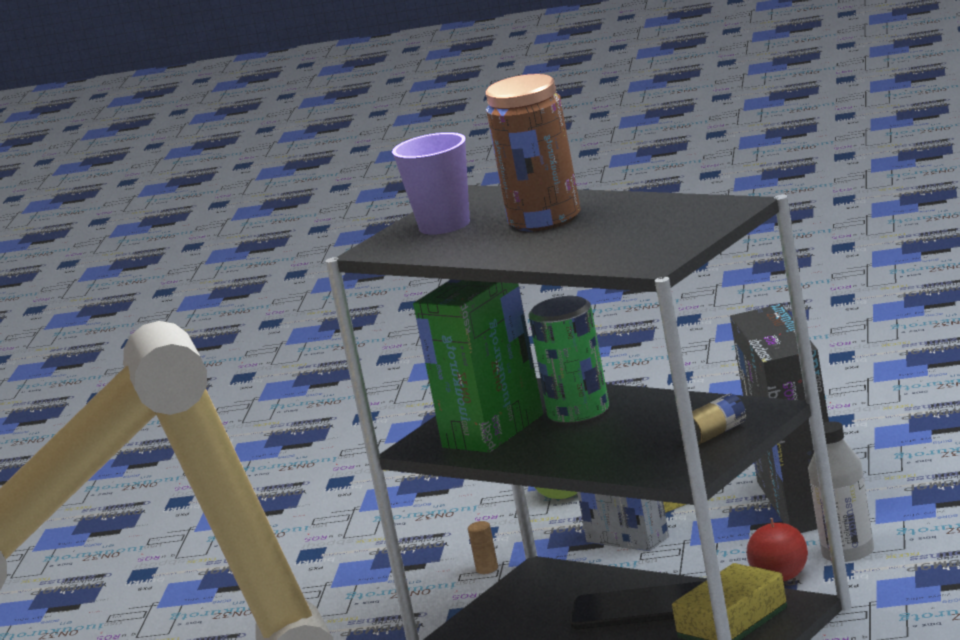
Range to the spot at x=706, y=621?
A) 14.4m
B) 3.0m
C) 6.6m

B

Tell me the distance from the camera to the box at x=478, y=363.
A) 2.1m
B) 3.0m
C) 4.4m

B

Find which of the can at x=569, y=359 and the spot at x=836, y=354 lies farther from the camera.
A) the spot at x=836, y=354
B) the can at x=569, y=359

A

Which lies at a shorter distance from the camera: the bottle at x=844, y=497 or the spot at x=653, y=336?
A) the bottle at x=844, y=497
B) the spot at x=653, y=336

A

What distance is the jar at x=532, y=152 from the camera at?
A) 3.0m
B) 5.4m
C) 9.7m

A

